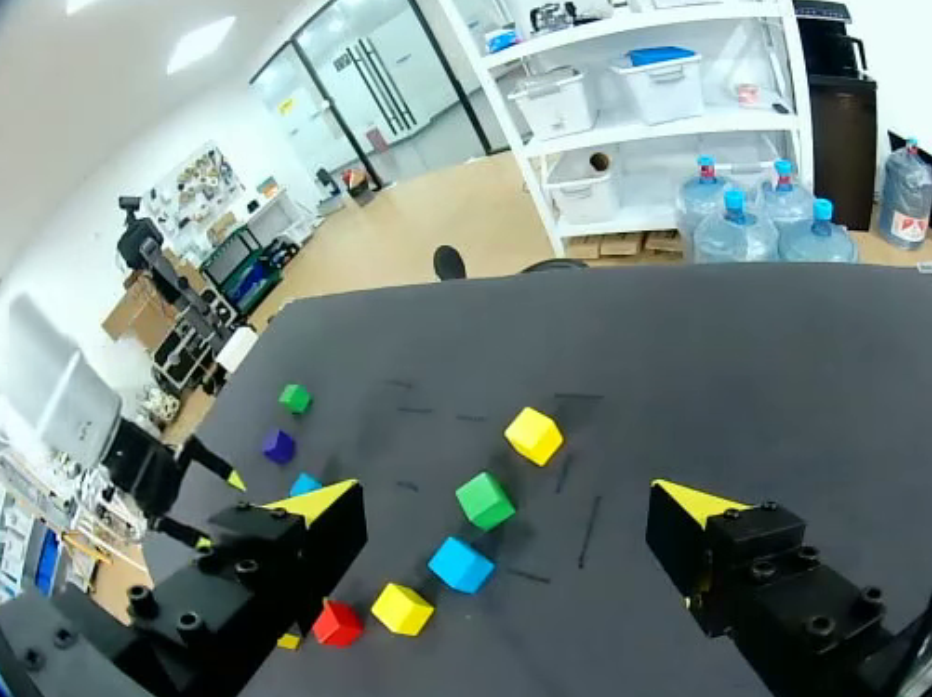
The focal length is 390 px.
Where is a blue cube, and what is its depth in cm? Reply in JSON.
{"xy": [460, 565], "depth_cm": 24.4}
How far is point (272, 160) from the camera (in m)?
3.834
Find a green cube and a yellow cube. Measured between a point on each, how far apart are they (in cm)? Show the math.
Green cube: at (484, 502), depth ≈ 27.5 cm
Yellow cube: at (534, 435), depth ≈ 29.8 cm
Offset across the image ≈ 6.0 cm
Depth offset = 29.8 − 27.5 = 2.3 cm
Total distance = √(offset across the image² + depth offset²) = √(6.0² + 2.3²) = 6.4 cm
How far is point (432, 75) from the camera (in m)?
2.814
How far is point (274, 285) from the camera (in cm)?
349.1
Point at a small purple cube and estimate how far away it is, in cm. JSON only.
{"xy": [278, 447], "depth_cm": 42.0}
